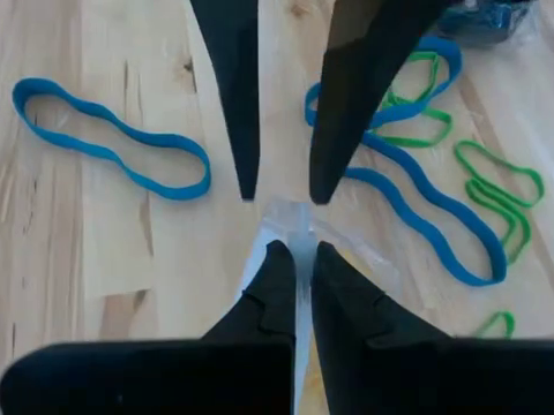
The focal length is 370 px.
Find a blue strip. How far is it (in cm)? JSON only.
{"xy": [31, 87], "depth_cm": 27.7}
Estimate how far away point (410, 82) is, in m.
0.317
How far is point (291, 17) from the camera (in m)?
0.337
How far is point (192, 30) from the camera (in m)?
0.322
